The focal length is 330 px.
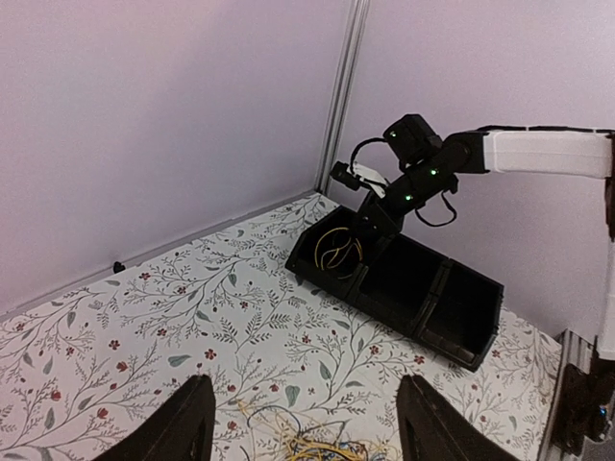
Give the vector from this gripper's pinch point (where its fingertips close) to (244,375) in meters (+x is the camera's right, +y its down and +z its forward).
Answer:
(-0.081, 0.147, 0.309)

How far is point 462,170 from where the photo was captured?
418mm

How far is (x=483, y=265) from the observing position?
0.67 metres

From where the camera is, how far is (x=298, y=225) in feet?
2.36

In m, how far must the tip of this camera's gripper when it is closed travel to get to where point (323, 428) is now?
0.33

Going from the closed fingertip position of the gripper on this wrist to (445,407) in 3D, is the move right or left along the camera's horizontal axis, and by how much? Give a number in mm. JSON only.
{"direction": "right", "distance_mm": 36}

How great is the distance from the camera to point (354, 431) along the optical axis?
35.5 centimetres

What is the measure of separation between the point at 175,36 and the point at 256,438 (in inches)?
22.22

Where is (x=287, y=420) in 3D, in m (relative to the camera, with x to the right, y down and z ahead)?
(-0.021, 0.240, 0.358)

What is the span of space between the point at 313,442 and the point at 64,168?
503mm

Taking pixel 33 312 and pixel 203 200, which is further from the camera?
pixel 203 200

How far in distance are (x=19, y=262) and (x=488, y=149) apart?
2.343 feet

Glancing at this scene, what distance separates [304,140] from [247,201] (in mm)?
201

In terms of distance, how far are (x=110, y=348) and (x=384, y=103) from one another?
0.73 m

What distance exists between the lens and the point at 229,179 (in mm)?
658

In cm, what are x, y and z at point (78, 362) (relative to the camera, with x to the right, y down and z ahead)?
(-31.3, 18.7, 35.1)

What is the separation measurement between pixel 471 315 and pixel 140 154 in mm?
639

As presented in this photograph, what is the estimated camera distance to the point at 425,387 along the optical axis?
0.08 m

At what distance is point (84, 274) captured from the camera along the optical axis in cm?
48.8

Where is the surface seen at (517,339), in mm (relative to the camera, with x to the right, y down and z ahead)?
(410, 218, 516)

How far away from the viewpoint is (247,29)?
49.7 cm

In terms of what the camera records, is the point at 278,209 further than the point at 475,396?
Yes

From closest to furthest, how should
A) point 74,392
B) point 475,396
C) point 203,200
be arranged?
point 74,392
point 475,396
point 203,200

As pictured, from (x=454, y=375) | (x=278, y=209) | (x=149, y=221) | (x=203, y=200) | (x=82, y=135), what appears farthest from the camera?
(x=278, y=209)

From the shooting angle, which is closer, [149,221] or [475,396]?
[475,396]

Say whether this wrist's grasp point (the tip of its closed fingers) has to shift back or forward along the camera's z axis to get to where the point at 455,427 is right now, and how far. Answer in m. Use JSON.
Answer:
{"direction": "back", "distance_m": 0.033}

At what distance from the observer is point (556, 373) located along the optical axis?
1.477 ft
